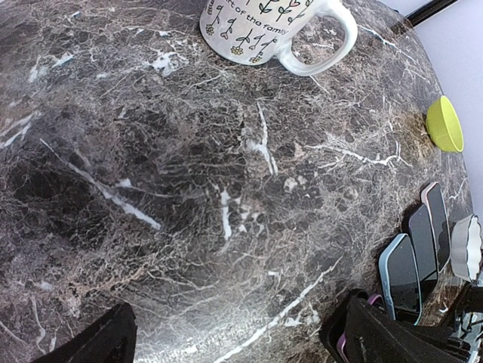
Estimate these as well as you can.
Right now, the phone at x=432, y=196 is 403 mm from the gripper tips.
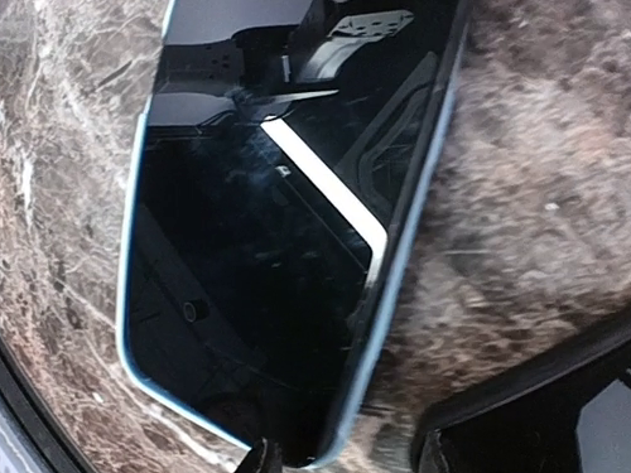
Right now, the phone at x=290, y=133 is 78 mm from the gripper tips.
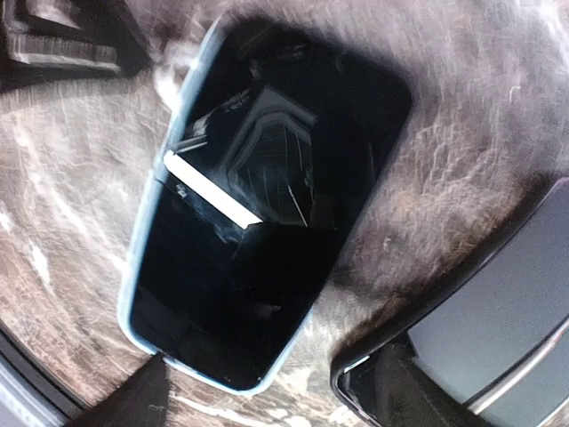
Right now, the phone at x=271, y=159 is 77 mm from the gripper tips.
